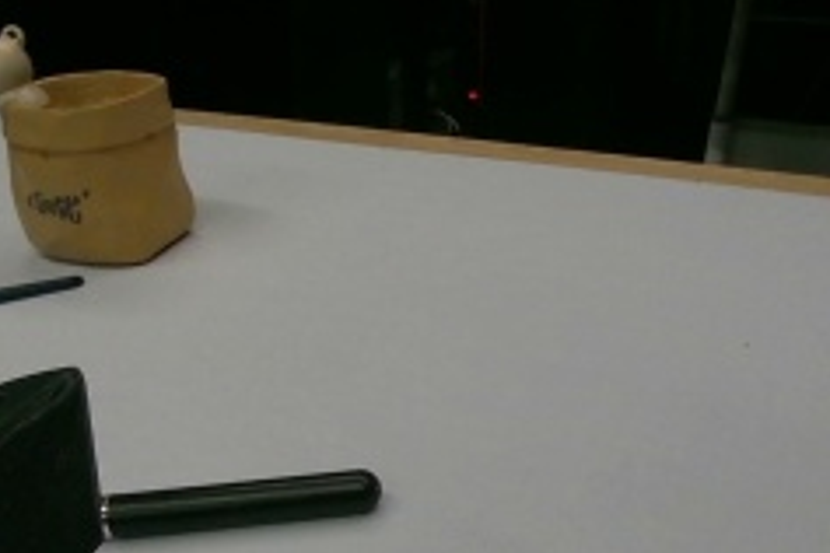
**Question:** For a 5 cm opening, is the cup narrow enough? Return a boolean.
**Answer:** False

